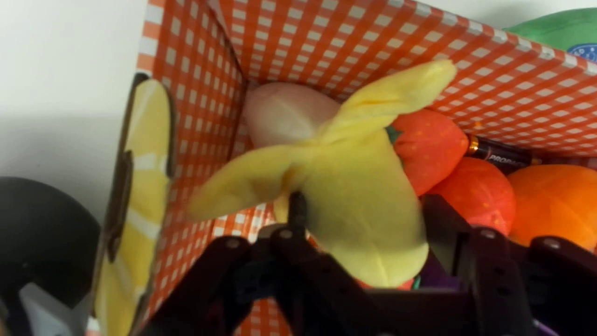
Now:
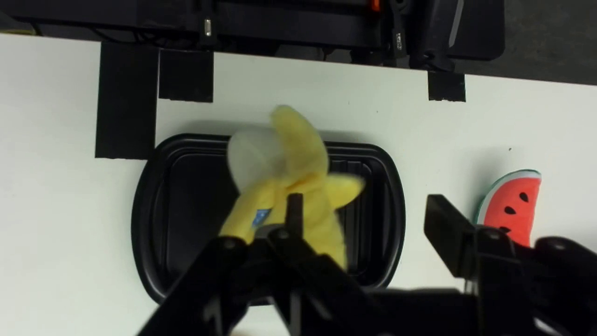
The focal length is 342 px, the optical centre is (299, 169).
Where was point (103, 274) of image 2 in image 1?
out of view
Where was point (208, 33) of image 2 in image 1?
out of view
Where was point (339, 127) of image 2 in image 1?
out of view
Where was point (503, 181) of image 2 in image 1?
out of view
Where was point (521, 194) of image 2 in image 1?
out of view
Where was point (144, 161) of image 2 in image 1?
out of view
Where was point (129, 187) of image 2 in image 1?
out of view
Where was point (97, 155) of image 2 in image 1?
out of view
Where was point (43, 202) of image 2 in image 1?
out of view
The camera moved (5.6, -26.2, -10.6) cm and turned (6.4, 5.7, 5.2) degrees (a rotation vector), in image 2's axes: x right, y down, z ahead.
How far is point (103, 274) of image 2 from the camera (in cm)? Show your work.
Match in image 1: out of view, so can't triangulate
Depth by eye ≈ 30.8 cm
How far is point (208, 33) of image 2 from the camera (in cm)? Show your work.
Match in image 1: out of view, so can't triangulate
Depth by eye ≈ 33.2 cm
